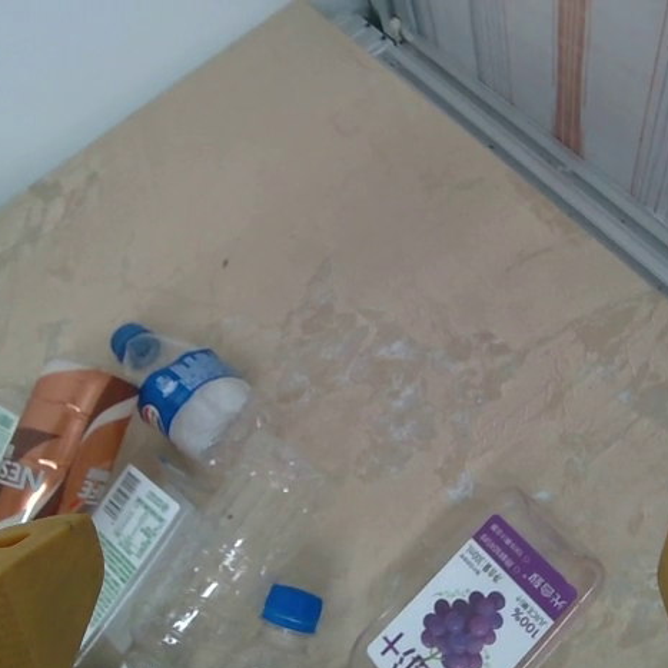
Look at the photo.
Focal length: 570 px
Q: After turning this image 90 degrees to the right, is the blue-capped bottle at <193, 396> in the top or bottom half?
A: top
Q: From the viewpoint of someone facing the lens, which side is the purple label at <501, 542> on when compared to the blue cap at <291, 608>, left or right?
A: left
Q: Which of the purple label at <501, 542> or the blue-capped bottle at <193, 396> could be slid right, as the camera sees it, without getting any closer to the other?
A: the purple label
